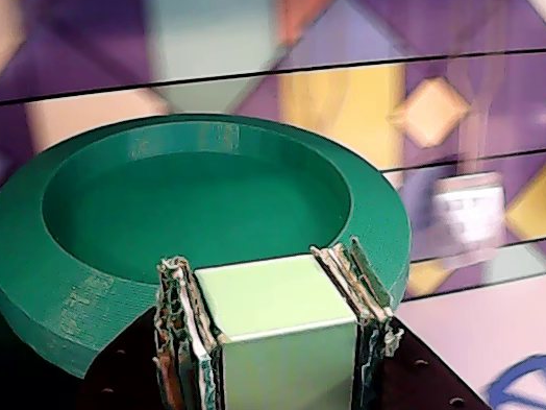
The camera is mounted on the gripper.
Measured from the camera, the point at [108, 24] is 316 millimetres away.
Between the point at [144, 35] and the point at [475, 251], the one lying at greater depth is the point at [475, 251].
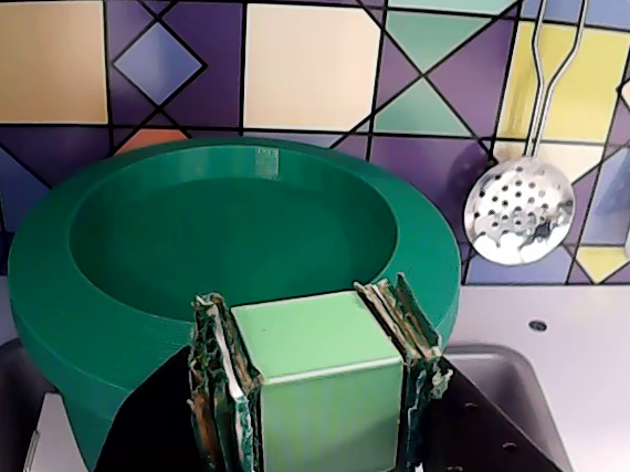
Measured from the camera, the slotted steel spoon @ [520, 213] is 357 millimetres away.
